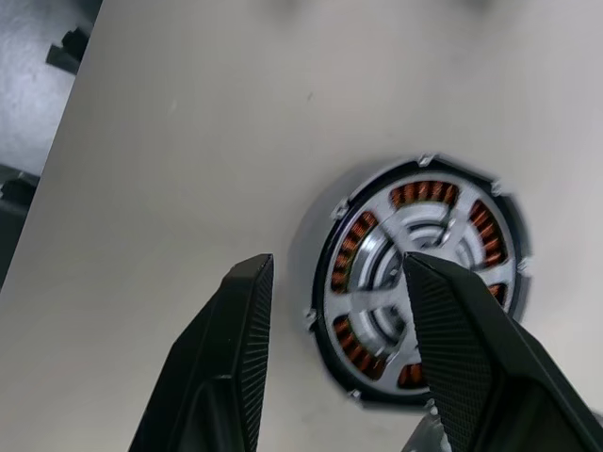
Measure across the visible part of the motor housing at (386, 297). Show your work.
True size: about 9.2 cm
Edge pixels: (321, 356), (505, 193)
Apparent size = sqrt((505 - 321)^2 + (356 - 193)^2) = 246 px
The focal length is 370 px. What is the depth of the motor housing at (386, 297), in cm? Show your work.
Distance = focal length * true size / apparent size = 370 * 9.2 / 246 = 13.8 cm
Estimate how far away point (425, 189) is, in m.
0.134
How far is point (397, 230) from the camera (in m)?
0.134
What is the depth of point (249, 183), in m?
0.141
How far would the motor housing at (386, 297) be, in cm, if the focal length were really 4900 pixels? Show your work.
Distance = focal length * true size / apparent size = 4900 * 9.2 / 246 = 183.3 cm
